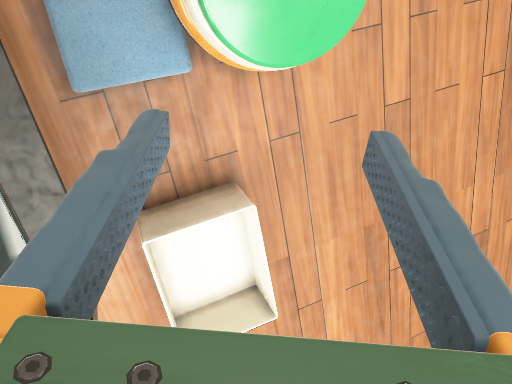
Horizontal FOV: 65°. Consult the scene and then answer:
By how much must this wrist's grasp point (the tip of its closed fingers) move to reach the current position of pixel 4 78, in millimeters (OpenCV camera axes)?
(-417, -164, 497)

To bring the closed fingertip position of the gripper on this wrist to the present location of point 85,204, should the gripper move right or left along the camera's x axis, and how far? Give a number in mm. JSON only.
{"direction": "left", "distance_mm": 49}

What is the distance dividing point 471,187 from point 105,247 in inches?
60.57

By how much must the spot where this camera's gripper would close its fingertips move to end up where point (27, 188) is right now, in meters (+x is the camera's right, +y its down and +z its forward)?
(-0.422, 0.015, 0.572)

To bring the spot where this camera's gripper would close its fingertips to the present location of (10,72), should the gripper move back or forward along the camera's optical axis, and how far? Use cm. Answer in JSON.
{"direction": "forward", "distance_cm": 49.7}

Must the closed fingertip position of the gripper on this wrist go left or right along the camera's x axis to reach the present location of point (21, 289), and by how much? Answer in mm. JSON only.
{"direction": "left", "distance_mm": 49}

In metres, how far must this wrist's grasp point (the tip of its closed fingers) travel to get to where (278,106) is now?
0.901

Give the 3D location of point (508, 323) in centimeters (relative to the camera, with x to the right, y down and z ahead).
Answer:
(5.1, 2.7, 8.2)

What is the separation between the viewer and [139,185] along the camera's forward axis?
125 mm

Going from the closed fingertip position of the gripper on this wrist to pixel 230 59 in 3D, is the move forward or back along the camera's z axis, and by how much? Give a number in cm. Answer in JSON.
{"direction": "forward", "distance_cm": 65.5}

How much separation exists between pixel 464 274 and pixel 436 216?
2.3 cm

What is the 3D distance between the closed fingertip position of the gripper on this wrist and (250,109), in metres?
0.873

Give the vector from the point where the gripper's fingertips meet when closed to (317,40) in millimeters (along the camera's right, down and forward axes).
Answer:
(117, -280, 639)

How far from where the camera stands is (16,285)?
80 mm

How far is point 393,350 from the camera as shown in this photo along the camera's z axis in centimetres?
6.3

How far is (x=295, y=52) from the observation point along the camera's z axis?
804mm

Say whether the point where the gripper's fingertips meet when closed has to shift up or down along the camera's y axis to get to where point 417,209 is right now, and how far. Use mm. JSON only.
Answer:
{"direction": "down", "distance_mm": 27}

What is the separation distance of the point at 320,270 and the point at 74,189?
1255 millimetres

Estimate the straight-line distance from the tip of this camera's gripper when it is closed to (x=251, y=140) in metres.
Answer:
0.893

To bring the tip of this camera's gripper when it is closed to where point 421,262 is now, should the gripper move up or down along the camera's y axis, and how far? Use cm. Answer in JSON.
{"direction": "down", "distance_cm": 4.0}
